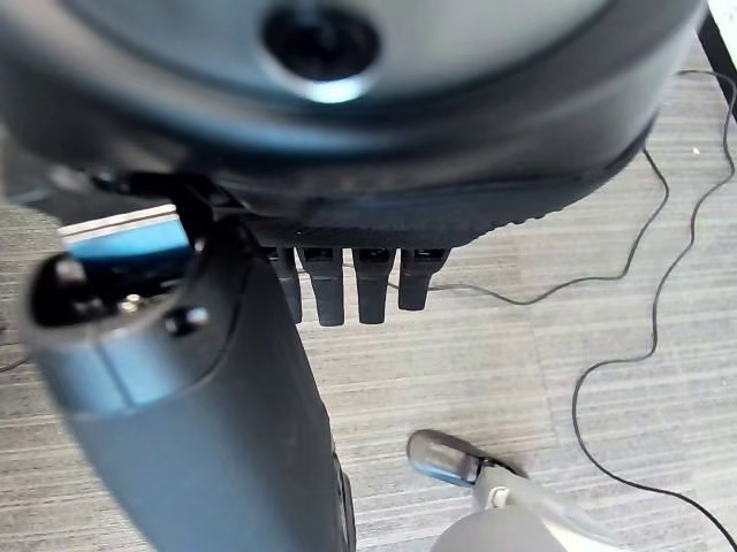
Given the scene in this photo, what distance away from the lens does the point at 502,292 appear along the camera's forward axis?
66.0cm

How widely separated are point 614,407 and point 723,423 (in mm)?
229

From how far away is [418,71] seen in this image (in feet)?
0.138

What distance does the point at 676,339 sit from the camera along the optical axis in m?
0.674

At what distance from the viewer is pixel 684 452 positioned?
62.5cm

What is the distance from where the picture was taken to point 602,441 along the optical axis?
0.618 m

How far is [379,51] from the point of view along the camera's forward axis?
0.130 feet

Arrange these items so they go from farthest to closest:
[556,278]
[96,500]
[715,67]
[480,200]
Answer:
[715,67]
[556,278]
[96,500]
[480,200]

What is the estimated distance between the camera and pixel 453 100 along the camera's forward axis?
4.5 cm

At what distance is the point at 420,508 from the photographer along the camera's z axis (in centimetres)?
55.6

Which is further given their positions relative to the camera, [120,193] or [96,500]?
[96,500]

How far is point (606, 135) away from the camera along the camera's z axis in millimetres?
56

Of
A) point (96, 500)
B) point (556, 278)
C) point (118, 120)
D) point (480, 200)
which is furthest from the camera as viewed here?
point (556, 278)

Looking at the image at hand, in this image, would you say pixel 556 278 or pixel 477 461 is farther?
pixel 556 278

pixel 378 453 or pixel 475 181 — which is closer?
pixel 475 181

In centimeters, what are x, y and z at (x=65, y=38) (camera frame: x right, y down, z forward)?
(-2.9, -2.4, 3.3)

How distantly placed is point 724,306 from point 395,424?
0.723 m

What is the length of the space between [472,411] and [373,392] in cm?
17.8

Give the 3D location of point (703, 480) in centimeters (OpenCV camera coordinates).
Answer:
(60.9, 34.7, 61.9)

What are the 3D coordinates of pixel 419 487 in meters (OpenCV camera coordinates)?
(0.085, 0.321, 0.563)

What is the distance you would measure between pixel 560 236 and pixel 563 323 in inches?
6.99

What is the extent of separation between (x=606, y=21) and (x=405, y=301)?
0.138m

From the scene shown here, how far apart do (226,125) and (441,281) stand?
629mm
